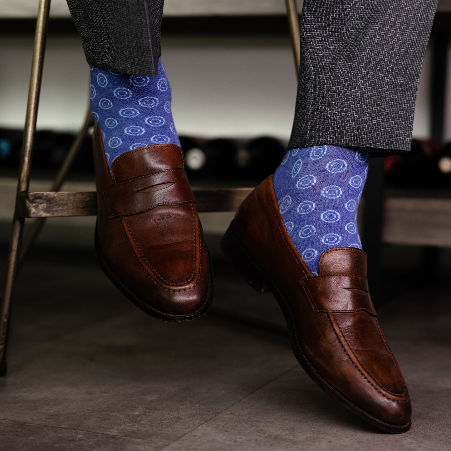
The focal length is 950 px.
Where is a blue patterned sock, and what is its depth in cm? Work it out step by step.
Location: (321, 198)
Opposite edges: (313, 272), (327, 145)
Size in pixels = √((327 - 313)² + (272 - 145)²) = 128 px
True size ≈ 12.6 cm
Distance from the camera = focal length × true size / size in pixels = 950 × 12.6 / 128 = 93.5 cm
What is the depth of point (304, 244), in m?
0.93
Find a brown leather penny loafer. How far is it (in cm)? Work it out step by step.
Location: (322, 313)
Opposite edges: (242, 203), (407, 430)
Size in pixels = √((407 - 242)² + (430 - 203)²) = 281 px
True size ≈ 26.3 cm
Distance from the camera = focal length × true size / size in pixels = 950 × 26.3 / 281 = 88.9 cm
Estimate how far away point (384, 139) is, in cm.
90.9
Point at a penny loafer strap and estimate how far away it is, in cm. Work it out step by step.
Location: (148, 193)
Opposite edges: (105, 202), (188, 184)
Size in pixels = √((188 - 105)² + (202 - 184)²) = 85 px
True size ≈ 8.3 cm
Distance from the camera = focal length × true size / size in pixels = 950 × 8.3 / 85 = 92.8 cm
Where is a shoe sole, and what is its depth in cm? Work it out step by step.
Location: (264, 286)
Opposite edges: (222, 237), (390, 432)
Size in pixels = √((390 - 222)² + (432 - 237)²) = 257 px
True size ≈ 26.4 cm
Distance from the camera = focal length × true size / size in pixels = 950 × 26.4 / 257 = 97.6 cm
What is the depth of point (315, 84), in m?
0.92
